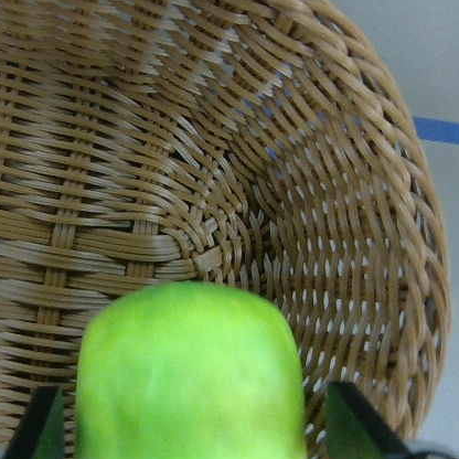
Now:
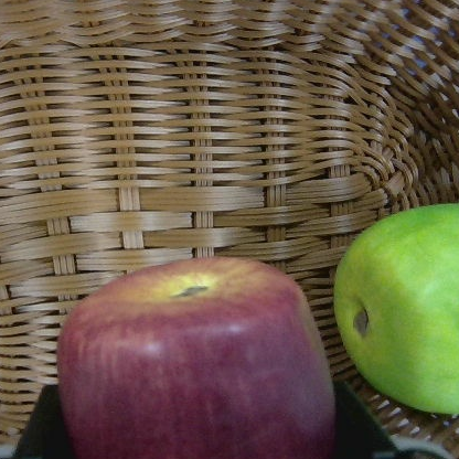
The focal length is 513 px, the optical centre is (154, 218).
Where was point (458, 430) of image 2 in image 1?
out of view
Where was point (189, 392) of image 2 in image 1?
out of view
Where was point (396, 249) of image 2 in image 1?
[116, 318]
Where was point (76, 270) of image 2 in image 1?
out of view
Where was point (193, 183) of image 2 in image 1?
out of view
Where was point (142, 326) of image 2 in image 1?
out of view
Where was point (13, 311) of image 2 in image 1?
out of view
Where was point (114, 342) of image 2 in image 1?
out of view
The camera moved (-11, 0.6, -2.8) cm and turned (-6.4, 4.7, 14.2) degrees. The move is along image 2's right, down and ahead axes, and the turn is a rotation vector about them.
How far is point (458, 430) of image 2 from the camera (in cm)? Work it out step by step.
In image 1: out of view, so can't triangulate
Depth ≈ 20.4 cm
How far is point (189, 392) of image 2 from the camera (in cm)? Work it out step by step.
In image 1: out of view, so can't triangulate
Depth ≈ 12.5 cm
